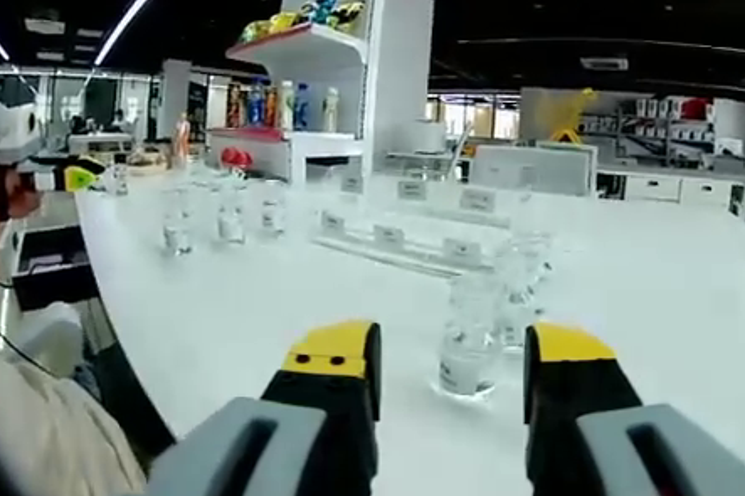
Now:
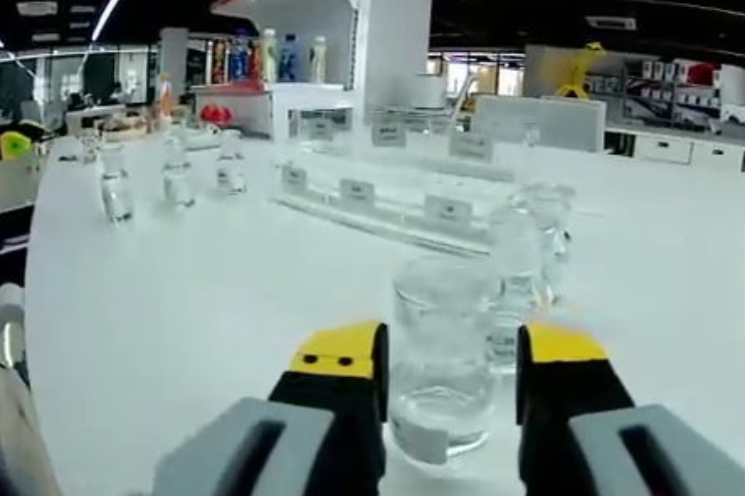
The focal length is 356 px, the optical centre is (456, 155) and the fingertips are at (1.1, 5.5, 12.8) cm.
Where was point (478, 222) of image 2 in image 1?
[486, 260]
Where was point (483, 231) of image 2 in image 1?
[490, 267]
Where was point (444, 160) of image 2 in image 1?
[455, 211]
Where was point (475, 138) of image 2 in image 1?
[479, 193]
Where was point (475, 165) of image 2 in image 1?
[478, 214]
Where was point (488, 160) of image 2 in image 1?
[490, 211]
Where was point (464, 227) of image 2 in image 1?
[473, 262]
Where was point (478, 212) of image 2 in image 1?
[485, 252]
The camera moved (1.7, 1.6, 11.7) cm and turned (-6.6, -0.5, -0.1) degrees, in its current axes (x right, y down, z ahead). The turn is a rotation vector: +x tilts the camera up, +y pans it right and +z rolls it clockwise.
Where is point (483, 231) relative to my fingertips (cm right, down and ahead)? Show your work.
In image 1: (490, 267)
Lens distortion: too large to triangulate
Depth by eye ≈ 33.3 cm
Right of the camera = (x - centre x) * depth / focal length = (483 - 456) * 33.3 / 356 = 2.5 cm
Down from the camera = (y - centre y) * depth / focal length = (231 - 155) * 33.3 / 356 = 7.1 cm
Offset = (right, down, depth) - fingertips = (2.5, 7.1, 33.3) - (1.1, 5.5, 12.8) = (1.4, 1.6, 20.5) cm
Between the fingers? no
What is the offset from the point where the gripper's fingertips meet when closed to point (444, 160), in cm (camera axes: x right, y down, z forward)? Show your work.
In image 1: (455, 211)
Lens distortion: too large to triangulate
Depth by eye ≈ 38.2 cm
Right of the camera = (x - centre x) * depth / focal length = (444 - 456) * 38.2 / 356 = -1.3 cm
Down from the camera = (y - centre y) * depth / focal length = (160 - 155) * 38.2 / 356 = 0.5 cm
Offset = (right, down, depth) - fingertips = (-1.3, 0.5, 38.2) - (1.1, 5.5, 12.8) = (-2.4, -5.0, 25.4) cm
Between the fingers? no
